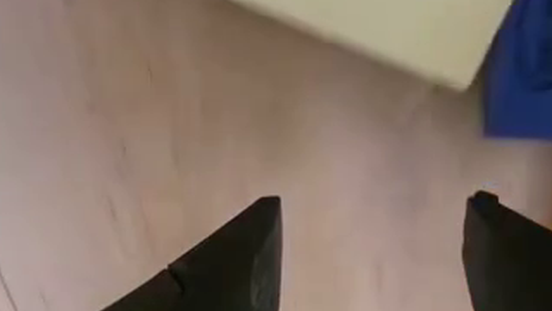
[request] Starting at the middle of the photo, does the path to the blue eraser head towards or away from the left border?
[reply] Away from
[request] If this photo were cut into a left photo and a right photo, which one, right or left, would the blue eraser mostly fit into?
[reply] Right
